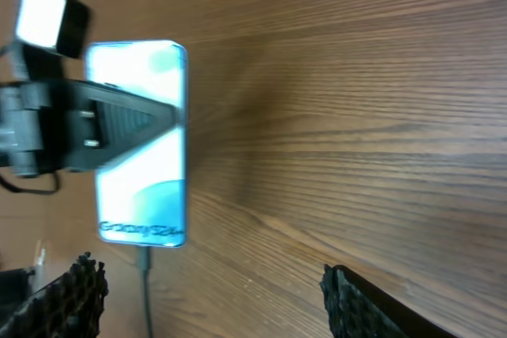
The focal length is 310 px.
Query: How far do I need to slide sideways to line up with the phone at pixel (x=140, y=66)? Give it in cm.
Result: 5.8cm left
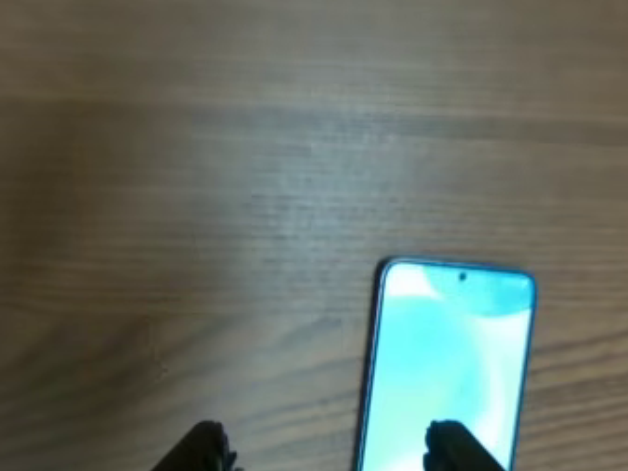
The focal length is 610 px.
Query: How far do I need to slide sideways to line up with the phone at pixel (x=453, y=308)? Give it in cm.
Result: 6.4cm right
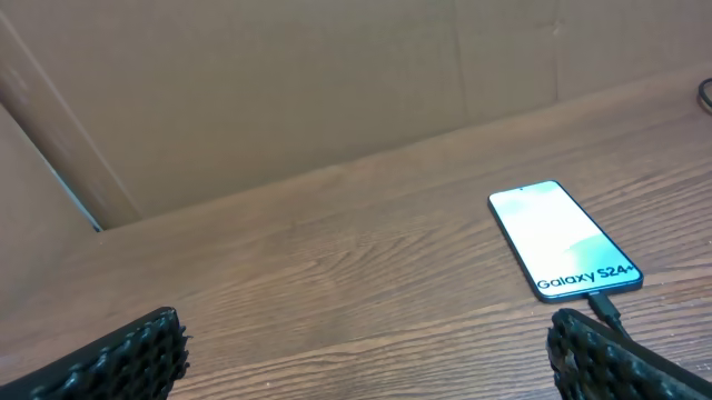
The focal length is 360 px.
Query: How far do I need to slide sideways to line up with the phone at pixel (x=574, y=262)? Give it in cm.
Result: 17.9cm right
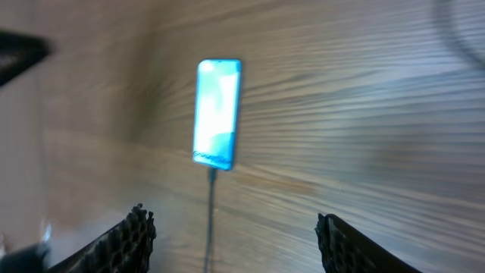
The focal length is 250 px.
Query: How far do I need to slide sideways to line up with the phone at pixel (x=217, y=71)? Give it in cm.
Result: 3.4cm left
